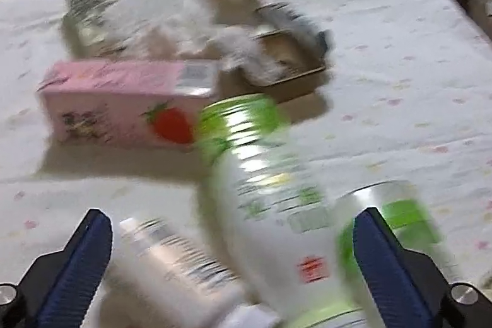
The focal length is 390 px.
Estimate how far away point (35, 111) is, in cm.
30.2
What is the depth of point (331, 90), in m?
0.33
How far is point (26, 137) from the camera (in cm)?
27.9
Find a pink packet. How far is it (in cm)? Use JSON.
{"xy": [92, 99], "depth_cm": 25.5}
